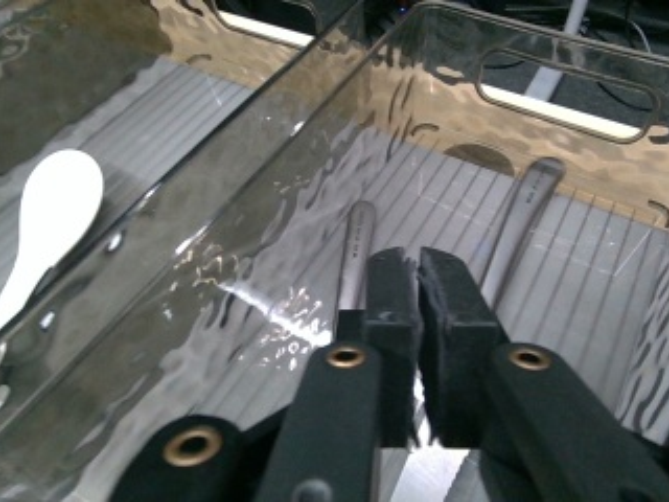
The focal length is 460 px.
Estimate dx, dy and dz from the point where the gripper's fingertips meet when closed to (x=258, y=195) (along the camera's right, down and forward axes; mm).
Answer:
(-44, -27, 60)

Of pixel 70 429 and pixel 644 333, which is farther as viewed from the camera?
pixel 644 333

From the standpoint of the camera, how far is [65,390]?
0.428ft

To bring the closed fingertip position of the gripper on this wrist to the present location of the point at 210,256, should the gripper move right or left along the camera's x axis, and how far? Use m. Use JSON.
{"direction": "left", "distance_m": 0.059}

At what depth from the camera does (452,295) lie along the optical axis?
8.1 cm

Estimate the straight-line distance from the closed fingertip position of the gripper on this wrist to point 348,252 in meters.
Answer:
0.116

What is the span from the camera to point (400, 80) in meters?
0.236

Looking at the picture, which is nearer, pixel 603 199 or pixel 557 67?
pixel 557 67

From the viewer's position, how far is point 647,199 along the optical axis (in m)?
0.217

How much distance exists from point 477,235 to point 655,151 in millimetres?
89

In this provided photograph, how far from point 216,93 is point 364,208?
148 mm

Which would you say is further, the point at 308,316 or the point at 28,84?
the point at 28,84

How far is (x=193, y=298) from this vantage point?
16.2 centimetres

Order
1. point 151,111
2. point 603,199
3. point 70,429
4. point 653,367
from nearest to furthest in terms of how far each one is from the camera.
point 70,429 < point 653,367 < point 603,199 < point 151,111

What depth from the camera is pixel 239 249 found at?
174mm

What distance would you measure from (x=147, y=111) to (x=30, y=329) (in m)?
0.205

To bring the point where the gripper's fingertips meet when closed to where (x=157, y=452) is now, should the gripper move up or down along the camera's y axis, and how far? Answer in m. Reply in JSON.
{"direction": "down", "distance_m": 0.018}

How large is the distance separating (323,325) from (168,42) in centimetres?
24.3

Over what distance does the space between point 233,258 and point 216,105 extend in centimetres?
17.2

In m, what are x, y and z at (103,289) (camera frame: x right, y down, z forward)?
(-0.079, 0.013, 0.161)

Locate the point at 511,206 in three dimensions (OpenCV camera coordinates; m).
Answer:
(0.093, -0.024, 0.233)

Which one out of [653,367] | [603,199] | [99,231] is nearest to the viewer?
[653,367]

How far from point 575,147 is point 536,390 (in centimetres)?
20.0

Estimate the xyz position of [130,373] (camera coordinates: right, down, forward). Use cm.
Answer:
(-6.5, 3.9, 15.0)

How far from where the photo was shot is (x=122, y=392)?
0.150m

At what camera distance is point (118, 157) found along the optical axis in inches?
11.29

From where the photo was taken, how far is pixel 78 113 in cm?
30.2
